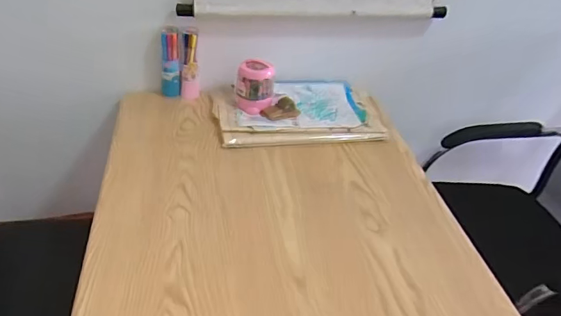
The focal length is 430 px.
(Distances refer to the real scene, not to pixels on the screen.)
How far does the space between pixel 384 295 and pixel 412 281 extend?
64 mm

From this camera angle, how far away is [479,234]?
4.924ft

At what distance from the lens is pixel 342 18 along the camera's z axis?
1066 mm

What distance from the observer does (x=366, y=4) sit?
1.047 meters

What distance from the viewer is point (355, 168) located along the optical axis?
946 mm

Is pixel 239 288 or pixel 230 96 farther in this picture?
pixel 230 96

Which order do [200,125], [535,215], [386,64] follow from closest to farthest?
[200,125] → [386,64] → [535,215]

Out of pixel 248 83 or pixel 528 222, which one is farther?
pixel 528 222

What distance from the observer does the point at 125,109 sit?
39.84 inches

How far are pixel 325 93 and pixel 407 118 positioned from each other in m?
0.324

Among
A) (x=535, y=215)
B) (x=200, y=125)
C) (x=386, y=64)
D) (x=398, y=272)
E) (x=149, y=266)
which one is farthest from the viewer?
(x=535, y=215)

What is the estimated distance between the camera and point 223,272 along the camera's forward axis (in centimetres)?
69.4

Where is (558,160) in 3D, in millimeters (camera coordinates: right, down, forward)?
(768, 10, 1319)

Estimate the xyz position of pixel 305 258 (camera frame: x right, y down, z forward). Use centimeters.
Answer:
(4.1, 17.2, 74.2)

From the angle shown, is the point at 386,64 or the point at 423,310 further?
the point at 386,64

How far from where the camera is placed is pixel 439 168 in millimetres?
1575

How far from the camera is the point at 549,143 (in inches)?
52.47

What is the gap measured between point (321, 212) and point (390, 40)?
21.11 inches

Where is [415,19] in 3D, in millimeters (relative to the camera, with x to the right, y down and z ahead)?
(318, -332, 1105)

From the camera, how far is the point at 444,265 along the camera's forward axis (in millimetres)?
771

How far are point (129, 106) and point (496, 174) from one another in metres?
1.146

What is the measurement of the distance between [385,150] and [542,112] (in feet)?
1.912

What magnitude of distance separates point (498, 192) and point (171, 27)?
1129mm
